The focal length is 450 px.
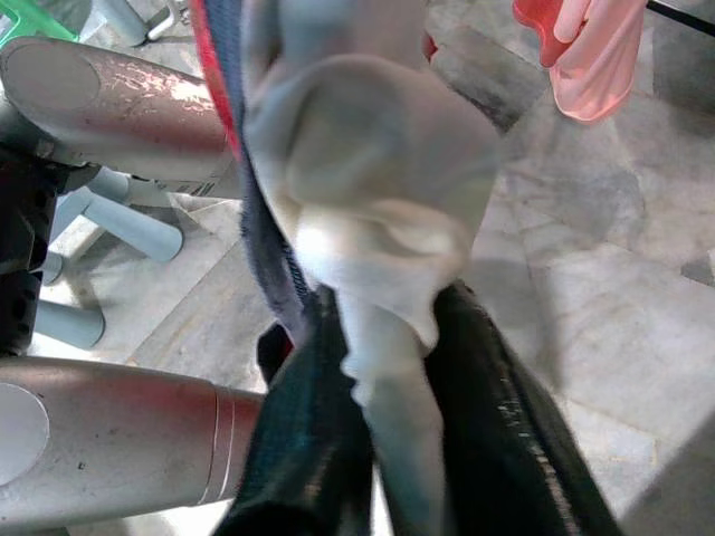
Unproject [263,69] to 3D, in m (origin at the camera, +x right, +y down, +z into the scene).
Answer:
(-0.013, -0.027, 0.063)

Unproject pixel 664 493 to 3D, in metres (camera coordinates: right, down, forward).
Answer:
(0.440, 0.329, 0.639)

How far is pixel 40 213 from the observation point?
294mm

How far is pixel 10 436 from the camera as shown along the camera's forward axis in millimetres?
225

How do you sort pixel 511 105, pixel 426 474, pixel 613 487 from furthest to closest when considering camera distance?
pixel 511 105 → pixel 613 487 → pixel 426 474

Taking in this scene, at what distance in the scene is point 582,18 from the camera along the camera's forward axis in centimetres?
51.3

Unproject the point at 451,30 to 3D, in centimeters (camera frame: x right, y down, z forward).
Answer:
(20.8, -51.1, 97.8)

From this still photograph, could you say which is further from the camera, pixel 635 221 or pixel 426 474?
pixel 635 221

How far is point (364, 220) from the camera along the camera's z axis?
6.1 centimetres

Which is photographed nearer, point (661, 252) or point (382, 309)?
point (382, 309)

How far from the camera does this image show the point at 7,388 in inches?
9.12

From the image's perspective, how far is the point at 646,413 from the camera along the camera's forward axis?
2.212ft

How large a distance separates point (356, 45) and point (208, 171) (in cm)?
33.2

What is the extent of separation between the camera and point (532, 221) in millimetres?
805

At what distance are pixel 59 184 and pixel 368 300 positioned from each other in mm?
339

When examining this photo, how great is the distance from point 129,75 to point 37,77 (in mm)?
56

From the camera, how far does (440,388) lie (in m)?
0.062

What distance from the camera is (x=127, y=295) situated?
0.995m

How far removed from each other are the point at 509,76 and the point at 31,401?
3.092 ft

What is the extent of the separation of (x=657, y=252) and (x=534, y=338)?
0.249 m

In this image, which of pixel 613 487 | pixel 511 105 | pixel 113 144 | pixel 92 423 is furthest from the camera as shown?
pixel 511 105

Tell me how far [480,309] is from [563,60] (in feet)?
2.037

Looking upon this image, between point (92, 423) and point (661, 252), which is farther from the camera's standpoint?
point (661, 252)
